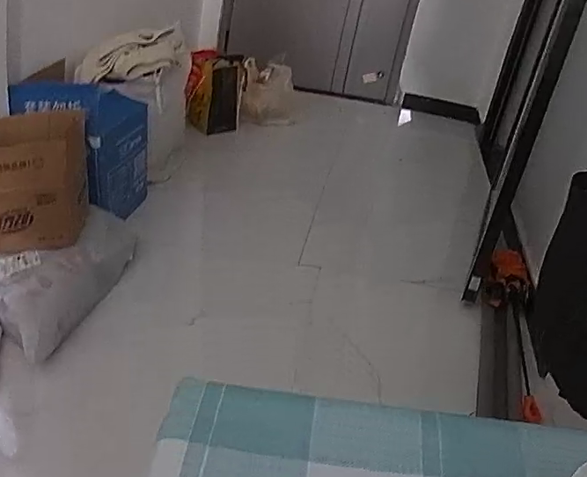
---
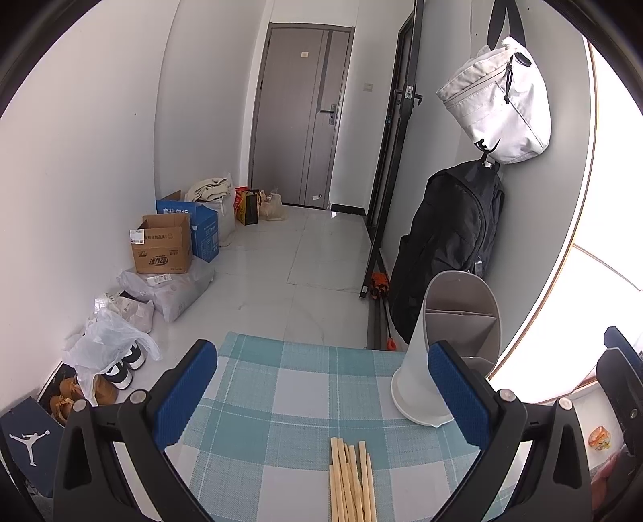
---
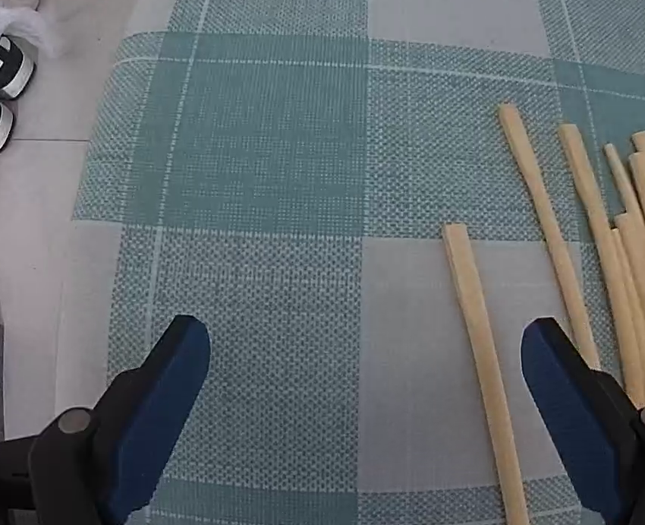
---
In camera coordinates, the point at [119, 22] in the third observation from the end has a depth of 1.62 metres.
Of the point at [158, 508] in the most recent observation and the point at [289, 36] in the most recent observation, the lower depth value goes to the point at [158, 508] in the most recent observation.
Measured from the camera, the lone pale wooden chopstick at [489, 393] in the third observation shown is 0.13 metres away.
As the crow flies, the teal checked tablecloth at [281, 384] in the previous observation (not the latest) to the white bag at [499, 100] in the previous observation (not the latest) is 0.57 metres.
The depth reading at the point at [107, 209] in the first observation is 1.23 metres.
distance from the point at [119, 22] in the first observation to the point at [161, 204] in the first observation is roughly 0.69 metres
